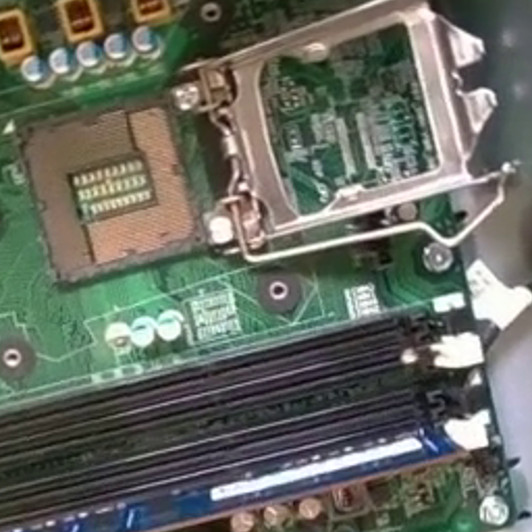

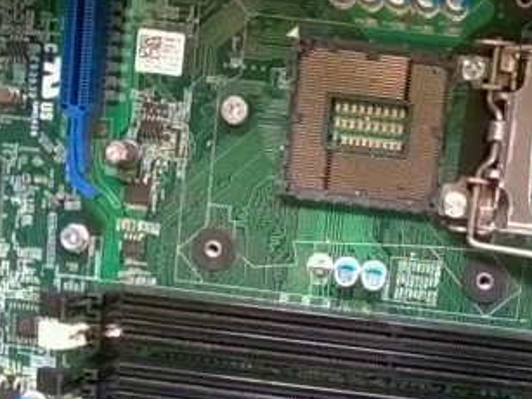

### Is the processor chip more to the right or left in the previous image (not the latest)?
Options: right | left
left

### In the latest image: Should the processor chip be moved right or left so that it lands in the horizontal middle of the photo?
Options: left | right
left

